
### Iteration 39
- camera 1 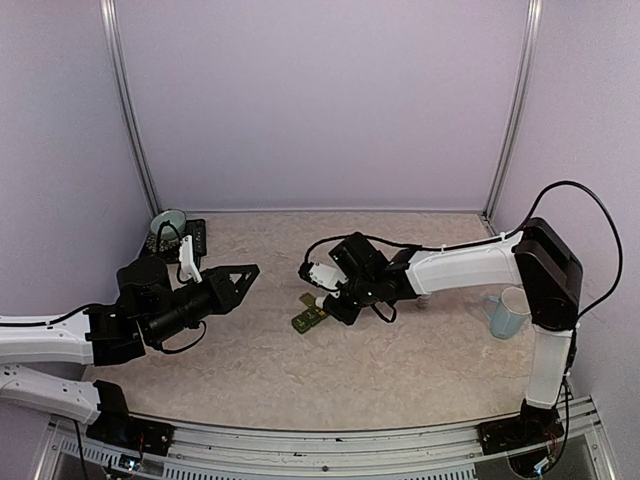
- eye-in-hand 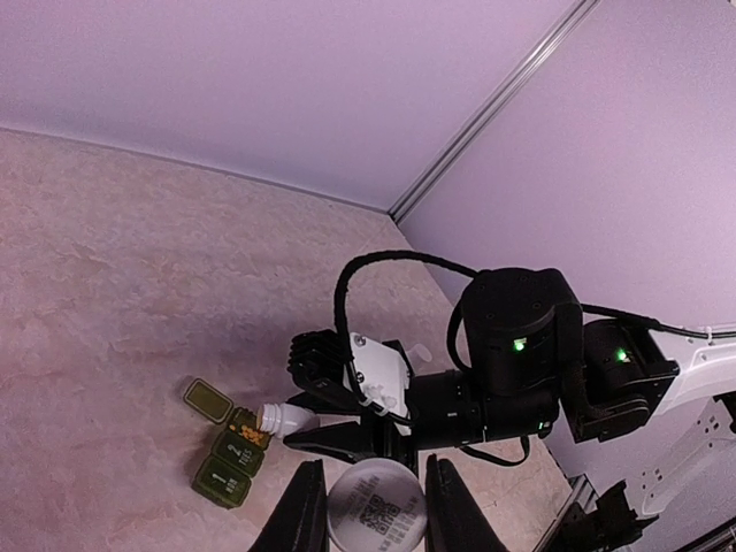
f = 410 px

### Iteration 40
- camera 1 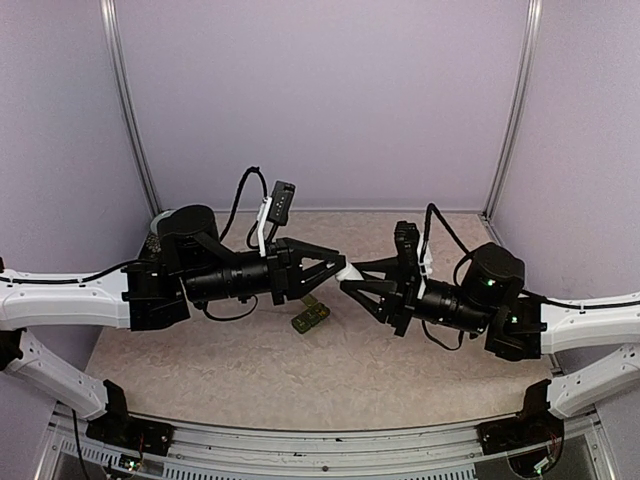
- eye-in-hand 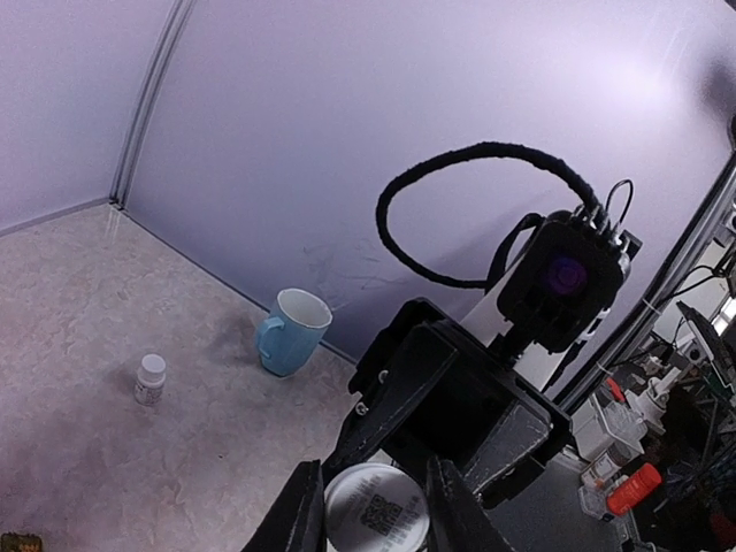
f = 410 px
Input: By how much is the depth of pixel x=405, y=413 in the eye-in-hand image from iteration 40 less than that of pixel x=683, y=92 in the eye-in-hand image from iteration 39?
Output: 435 millimetres
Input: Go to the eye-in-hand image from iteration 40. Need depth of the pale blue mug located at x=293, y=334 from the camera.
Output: 525 millimetres
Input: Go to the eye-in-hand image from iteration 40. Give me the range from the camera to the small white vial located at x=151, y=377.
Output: 398 millimetres
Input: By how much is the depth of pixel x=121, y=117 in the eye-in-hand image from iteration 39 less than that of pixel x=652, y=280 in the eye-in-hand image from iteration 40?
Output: 125 millimetres
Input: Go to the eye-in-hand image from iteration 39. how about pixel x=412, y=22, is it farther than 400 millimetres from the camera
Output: Yes
